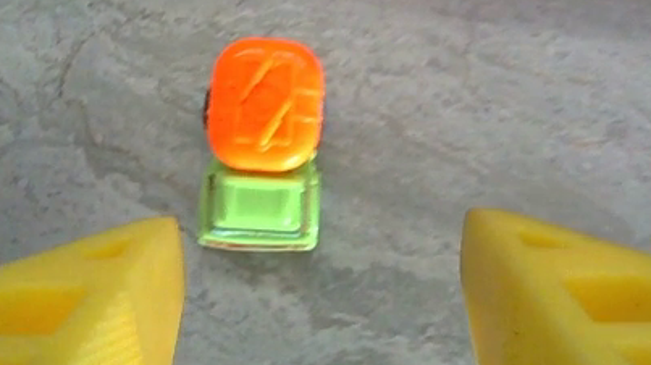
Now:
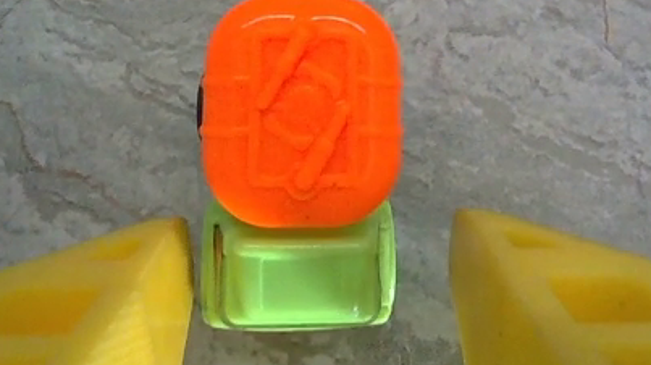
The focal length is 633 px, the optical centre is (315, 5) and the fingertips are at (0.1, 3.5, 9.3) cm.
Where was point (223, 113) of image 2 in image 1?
[220, 103]
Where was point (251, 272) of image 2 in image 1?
[229, 193]
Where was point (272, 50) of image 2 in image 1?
[250, 69]
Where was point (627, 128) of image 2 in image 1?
[475, 139]
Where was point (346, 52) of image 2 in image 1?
[291, 71]
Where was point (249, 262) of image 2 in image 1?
[229, 188]
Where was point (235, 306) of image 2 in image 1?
[219, 214]
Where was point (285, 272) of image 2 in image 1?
[248, 195]
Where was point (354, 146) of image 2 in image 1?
[291, 124]
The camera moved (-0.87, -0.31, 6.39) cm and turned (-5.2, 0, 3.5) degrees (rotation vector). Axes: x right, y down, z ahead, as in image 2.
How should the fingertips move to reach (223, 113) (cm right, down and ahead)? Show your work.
Same point in image 1: (220, 103)
Lens distortion: small
Without the rotation = (220, 103) rotated by (5.2, 0, -3.5) degrees = (225, 50)
Parallax in y = 50 - 113 = -63 px
Pixels from centre = 50 - 5 = 45 px
Depth = (focal length · move down - pixels from centre · move ahead) / parallax = (633 · (-0.31) - 45 · 6.39) / (-63) = (-196.23 - 287.55) / (-63) = -483.78 / (-63) = 7.7 cm
Right of the camera = (x - centre x) · depth / focal length = (223 - 315) · 7.7 / 633 = -1.1 cm
Down from the camera = (y - centre y) · depth / focal length = (113 - 5) · 7.7 / 633 = 1.3 cm
From the fingertips = (right, down, depth) - fingertips = (-1.1, 1.3, 7.7) - (0.1, 3.5, 9.3) = (-1.2, -2.2, -1.6) cm
Between the fingers? no
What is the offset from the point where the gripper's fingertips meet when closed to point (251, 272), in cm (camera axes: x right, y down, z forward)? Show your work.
Same point in image 1: (229, 193)
Lens distortion: small
Without the rotation = (229, 193) rotated by (5.2, 0, -3.5) degrees = (241, 137)
Parallax in y = 137 - 272 = -135 px
Pixels from centre = 137 - 5 = 132 px
Depth = (focal length · move down - pixels from centre · move ahead) / parallax = (633 · (-0.31) - 132 · 6.39) / (-135) = (-196.23 - 843.48) / (-135) = -1039.71 / (-135) = 7.7 cm
Right of the camera = (x - centre x) · depth / focal length = (251 - 315) · 7.7 / 633 = -0.8 cm
Down from the camera = (y - centre y) · depth / focal length = (272 - 5) · 7.7 / 633 = 3.2 cm
From the fingertips = (right, down, depth) - fingertips = (-0.8, 3.2, 7.7) - (0.1, 3.5, 9.3) = (-0.9, -0.3, -1.6) cm
Between the fingers? yes
